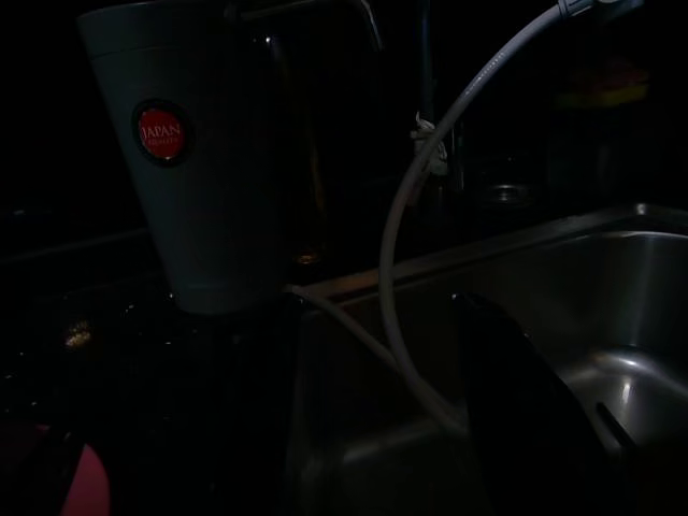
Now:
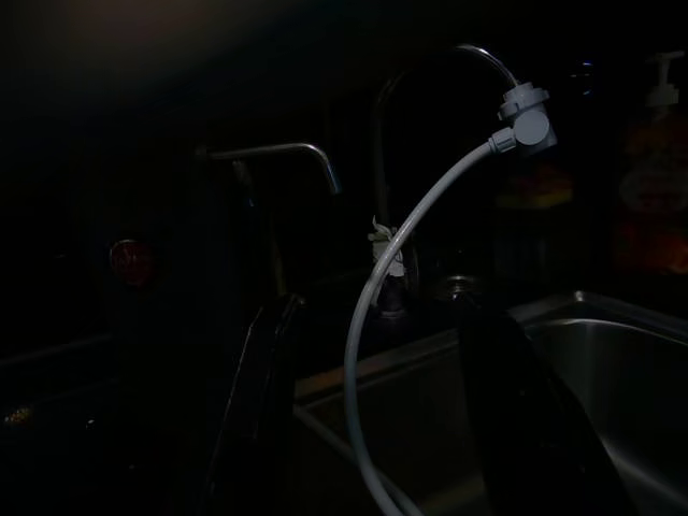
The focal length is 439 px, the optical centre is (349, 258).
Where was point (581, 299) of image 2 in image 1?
[642, 212]
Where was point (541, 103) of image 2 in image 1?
out of view
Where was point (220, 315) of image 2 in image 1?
[253, 199]
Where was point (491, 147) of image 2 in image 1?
[562, 10]
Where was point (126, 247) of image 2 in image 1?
[154, 115]
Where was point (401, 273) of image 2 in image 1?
[445, 173]
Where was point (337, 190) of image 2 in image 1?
[379, 47]
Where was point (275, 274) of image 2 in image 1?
[311, 167]
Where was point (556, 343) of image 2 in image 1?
[610, 256]
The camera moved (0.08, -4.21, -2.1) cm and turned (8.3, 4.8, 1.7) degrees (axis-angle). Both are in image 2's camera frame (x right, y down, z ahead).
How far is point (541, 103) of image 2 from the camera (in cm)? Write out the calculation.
In image 1: out of view, so can't triangulate
Depth by eye ≈ 38.2 cm
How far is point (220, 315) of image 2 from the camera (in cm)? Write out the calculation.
In image 1: (253, 199)
Lens distortion: small
With the camera's turn undone = (253, 199) rotated by (-8.3, -4.8, -1.7) degrees = (214, 266)
Parallax in y = 266 − 315 = -49 px
Pixels from centre = 266 − 258 = 8 px
Depth = (focal length × move down − pixels from centre × move ahead) / parallax = (439 × (-4.21) − 8 × (-2.1)) / (-49) = (-1848.19 − (-16.8)) / (-49) = -1831.39 / (-49) = 37.4 cm
